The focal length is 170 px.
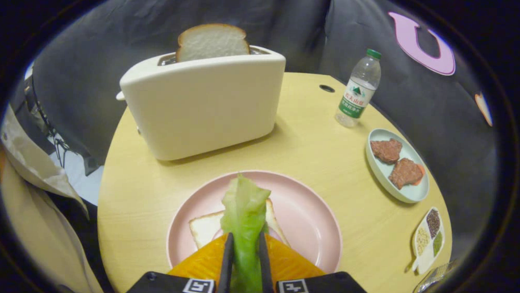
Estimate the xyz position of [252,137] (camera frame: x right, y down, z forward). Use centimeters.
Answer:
(-1.1, -1.7, 27.8)

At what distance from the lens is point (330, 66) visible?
67.3cm

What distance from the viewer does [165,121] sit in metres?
0.182

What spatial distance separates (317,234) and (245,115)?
0.660 feet

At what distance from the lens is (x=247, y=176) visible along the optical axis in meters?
0.206

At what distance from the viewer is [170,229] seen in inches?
5.91

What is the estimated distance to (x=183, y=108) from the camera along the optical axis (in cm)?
18.1

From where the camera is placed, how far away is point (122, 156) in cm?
25.1

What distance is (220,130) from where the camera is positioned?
9.13 inches

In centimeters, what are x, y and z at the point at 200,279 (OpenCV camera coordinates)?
(-3.2, 7.9, 5.9)

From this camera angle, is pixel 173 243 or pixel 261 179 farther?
pixel 261 179

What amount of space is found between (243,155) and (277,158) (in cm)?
5.7

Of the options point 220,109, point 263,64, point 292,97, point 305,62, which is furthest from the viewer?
point 305,62

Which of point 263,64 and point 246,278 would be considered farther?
point 263,64

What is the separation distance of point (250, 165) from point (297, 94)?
1.001 ft

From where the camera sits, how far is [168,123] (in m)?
0.186

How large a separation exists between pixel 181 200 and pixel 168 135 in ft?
0.337
